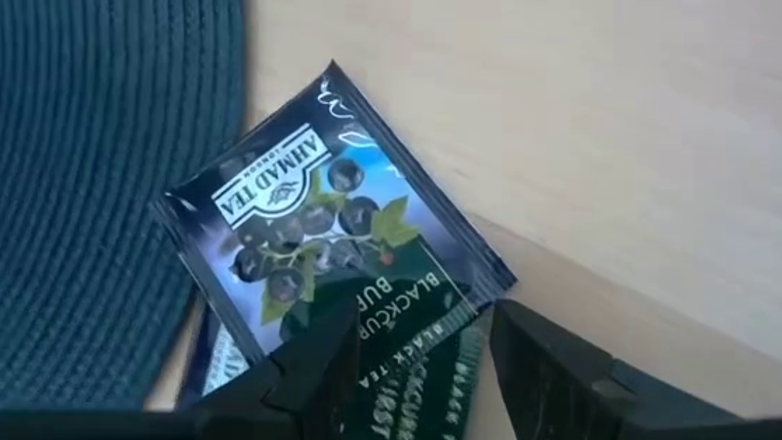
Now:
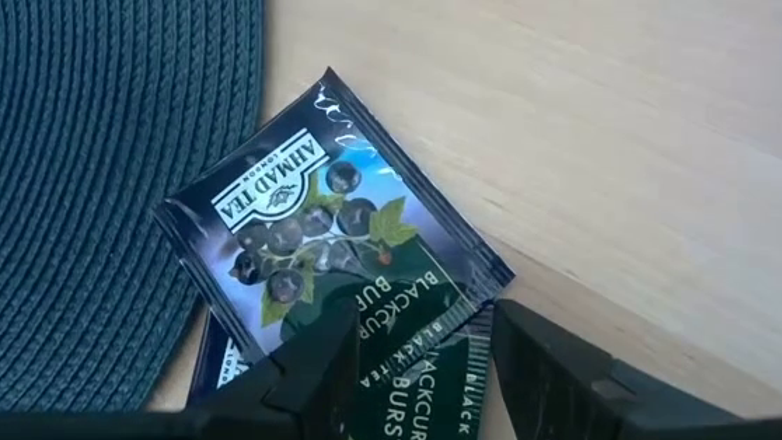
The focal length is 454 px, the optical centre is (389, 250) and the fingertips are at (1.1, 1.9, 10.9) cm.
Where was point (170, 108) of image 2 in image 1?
[152, 96]
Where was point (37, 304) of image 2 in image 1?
[29, 301]
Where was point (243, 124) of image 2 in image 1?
[227, 108]
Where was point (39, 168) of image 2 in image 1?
[23, 164]
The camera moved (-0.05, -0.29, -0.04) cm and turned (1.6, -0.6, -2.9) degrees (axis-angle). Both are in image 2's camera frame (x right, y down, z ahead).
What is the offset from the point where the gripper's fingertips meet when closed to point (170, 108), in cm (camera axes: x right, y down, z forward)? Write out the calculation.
Same point in image 1: (152, 96)
Lens distortion: small
With the camera's turn undone = (152, 96) rotated by (-1.6, 0.6, 2.9) degrees = (168, 99)
Shift in y = 99 - 108 = -9 px, too small to triangulate
Estimated depth ≈ 13.9 cm
Right of the camera = (x - centre x) * depth / focal length = (170 - 389) * 13.9 / 454 = -6.7 cm
Down from the camera = (y - centre y) * depth / focal length = (108 - 250) * 13.9 / 454 = -4.3 cm
Offset = (right, down, depth) - fingertips = (-6.7, -4.3, 13.9) - (1.1, 1.9, 10.9) = (-7.8, -6.2, 3.0) cm
Between the fingers? no
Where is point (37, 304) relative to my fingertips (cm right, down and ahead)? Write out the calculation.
Same point in image 1: (29, 301)
Lens distortion: small
With the camera's turn undone = (29, 301) rotated by (-1.6, 0.6, 2.9) degrees = (33, 295)
Shift in y = 295 - 304 = -9 px, too small to triangulate
Estimated depth ≈ 14.1 cm
Right of the camera ≈ -11.1 cm
Down from the camera ≈ 1.7 cm
Offset = (right, down, depth) - fingertips = (-11.1, 1.7, 14.1) - (1.1, 1.9, 10.9) = (-12.2, -0.2, 3.2) cm
Between the fingers? no
